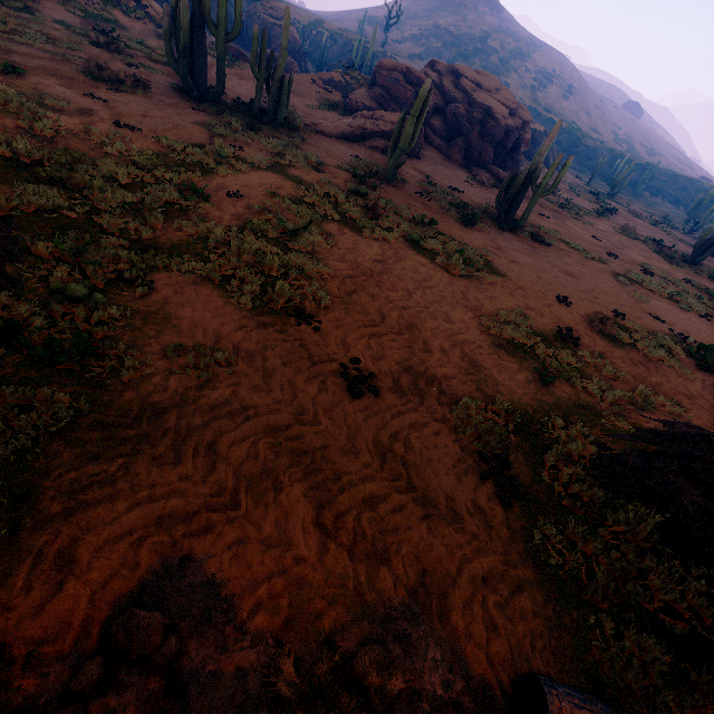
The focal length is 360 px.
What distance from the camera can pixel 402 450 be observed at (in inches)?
180

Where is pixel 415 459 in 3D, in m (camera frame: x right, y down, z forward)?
(0.75, 1.31, 4.57)

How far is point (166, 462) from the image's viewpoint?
3.59 meters

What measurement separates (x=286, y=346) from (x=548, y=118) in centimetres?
7382

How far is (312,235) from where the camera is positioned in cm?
839

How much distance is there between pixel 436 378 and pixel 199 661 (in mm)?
4602

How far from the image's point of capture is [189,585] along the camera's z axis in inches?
111

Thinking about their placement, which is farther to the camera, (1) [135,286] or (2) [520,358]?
(2) [520,358]

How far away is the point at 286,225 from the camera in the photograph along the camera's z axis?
8422mm

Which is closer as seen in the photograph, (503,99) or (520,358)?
(520,358)

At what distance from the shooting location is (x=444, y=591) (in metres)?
3.35

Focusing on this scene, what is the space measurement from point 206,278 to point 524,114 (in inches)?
1170

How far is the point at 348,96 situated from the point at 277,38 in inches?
838

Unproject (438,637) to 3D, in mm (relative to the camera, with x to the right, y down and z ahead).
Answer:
(692, 2369, 3014)

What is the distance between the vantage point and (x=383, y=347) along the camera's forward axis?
20.2 ft

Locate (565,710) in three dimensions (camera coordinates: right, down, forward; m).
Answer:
(1.40, 2.37, 2.40)

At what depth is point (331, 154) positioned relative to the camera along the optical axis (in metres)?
14.9

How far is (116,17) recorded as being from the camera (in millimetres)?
20906

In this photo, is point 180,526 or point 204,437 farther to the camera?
point 204,437

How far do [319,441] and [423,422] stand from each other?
5.28 ft

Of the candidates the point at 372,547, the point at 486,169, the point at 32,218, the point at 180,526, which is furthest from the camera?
the point at 486,169

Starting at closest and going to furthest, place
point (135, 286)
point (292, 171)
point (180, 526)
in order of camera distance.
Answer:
1. point (180, 526)
2. point (135, 286)
3. point (292, 171)

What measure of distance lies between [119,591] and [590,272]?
53.6 ft
